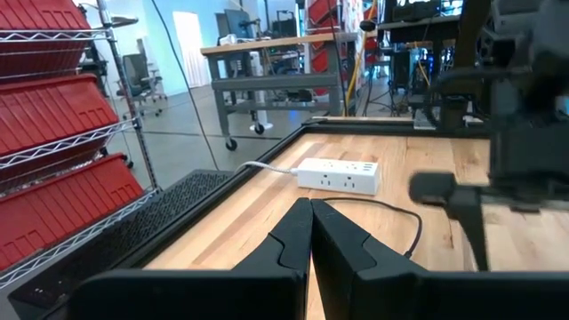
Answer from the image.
<question>How much space is there between your fingertips and the white power strip seen at 338,173? Round it.</question>
<answer>roughly 0.36 m</answer>
